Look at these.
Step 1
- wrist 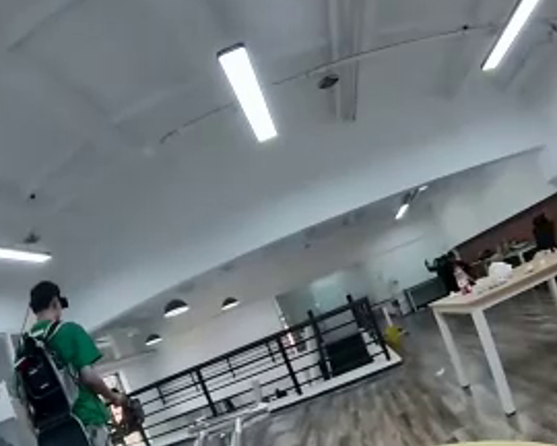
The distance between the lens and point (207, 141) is 4.26 m.
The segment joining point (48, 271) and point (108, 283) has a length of 1.28 m.
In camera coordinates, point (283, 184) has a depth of 4.38 m.
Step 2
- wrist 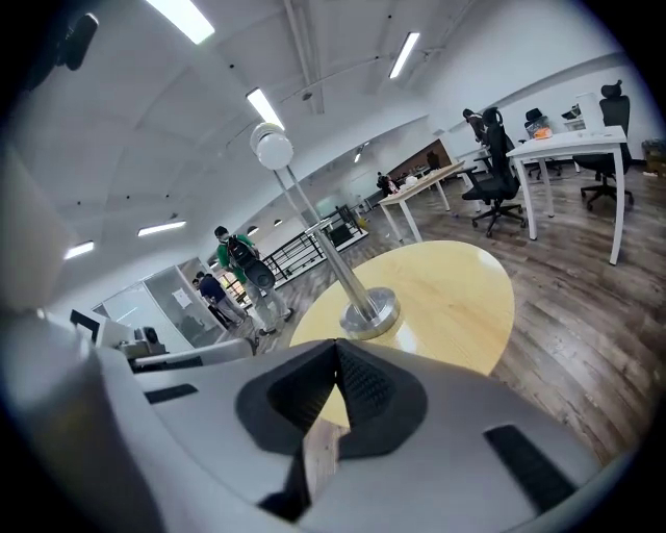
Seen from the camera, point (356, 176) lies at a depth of 4.81 m.
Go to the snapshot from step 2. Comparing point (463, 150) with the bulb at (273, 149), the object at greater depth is point (463, 150).
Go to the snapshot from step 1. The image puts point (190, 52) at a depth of 3.02 m.
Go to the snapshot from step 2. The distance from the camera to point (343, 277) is 0.33 m.
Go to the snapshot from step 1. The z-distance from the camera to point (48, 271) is 4.81 m.
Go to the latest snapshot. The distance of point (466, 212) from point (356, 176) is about 3.78 m.
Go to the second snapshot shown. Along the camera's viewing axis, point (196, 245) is 4.13 m out.
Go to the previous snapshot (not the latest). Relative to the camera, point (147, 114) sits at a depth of 3.54 m.
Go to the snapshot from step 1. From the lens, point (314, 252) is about 5.23 m away.
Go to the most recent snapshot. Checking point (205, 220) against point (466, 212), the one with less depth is point (466, 212).
